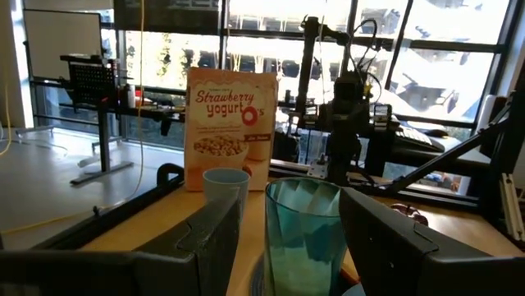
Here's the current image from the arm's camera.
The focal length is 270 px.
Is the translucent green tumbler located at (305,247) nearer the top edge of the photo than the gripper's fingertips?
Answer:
No
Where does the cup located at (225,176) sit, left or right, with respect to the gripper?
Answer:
Left
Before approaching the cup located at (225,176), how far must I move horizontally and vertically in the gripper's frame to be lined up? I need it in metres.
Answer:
Left by 0.081 m / down by 0.145 m
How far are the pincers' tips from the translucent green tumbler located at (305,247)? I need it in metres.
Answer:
0.125 m
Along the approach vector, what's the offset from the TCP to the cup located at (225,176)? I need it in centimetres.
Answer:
32.4 cm
